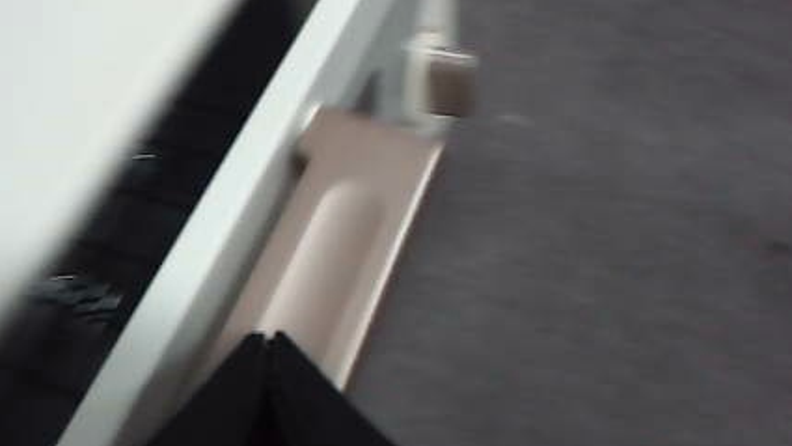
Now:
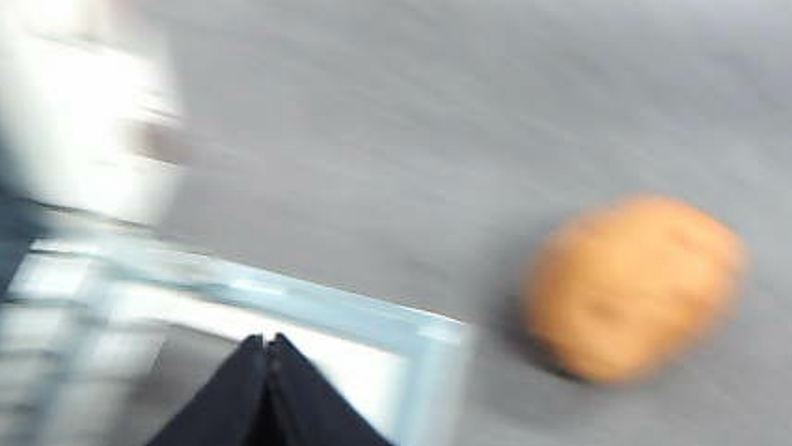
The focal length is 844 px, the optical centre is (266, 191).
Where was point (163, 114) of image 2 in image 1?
[441, 49]
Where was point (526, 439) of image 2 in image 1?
out of view
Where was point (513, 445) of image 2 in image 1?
out of view
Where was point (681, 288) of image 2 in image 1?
out of view
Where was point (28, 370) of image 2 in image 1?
hidden
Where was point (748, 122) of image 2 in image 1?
out of view
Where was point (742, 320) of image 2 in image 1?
out of view
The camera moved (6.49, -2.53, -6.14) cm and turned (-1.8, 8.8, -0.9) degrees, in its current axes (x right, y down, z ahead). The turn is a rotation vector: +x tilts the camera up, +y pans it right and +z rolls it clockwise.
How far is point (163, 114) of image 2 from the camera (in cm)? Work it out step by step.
In image 1: (441, 49)
Lens distortion: small
Without the rotation = (441, 49) rotated by (1.8, -8.8, 0.9) degrees = (312, 26)
Disparity in x = 312 − 163 = 149 px
Pixels from centre = 312 − 266 = 46 px
Depth = (focal length × move right − pixels from centre × move ahead) / disparity = (844 × 6.49 − 46 × (-6.14)) / 149 = (5477.56 − (-282.44)) / 149 = 5760 / 149 = 38.7 cm
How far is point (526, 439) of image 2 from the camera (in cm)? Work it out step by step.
In image 1: out of view, so can't triangulate
Depth by eye ≈ 37.3 cm
